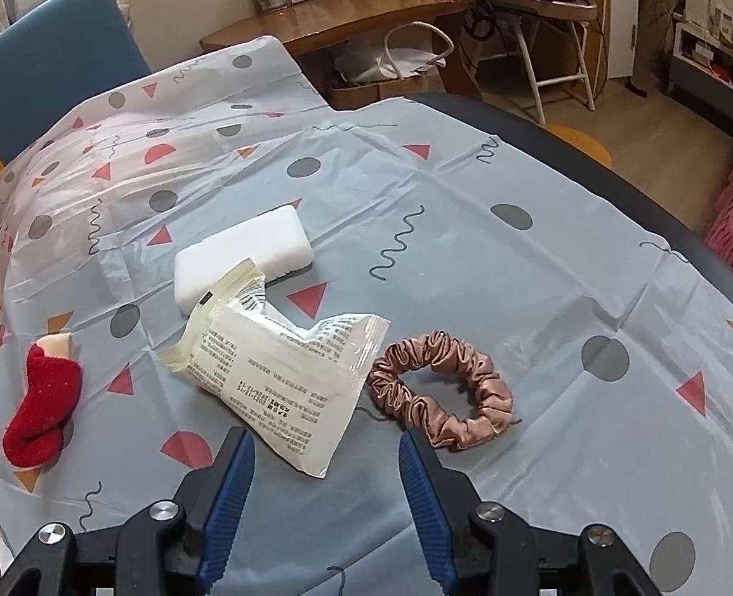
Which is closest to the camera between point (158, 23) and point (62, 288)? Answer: point (62, 288)
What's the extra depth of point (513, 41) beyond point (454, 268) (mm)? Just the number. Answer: 972
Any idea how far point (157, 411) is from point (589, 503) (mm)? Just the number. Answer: 252
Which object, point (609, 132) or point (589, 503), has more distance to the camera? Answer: point (609, 132)
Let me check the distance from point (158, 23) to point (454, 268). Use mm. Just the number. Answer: 1122
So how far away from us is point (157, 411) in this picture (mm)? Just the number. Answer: 212
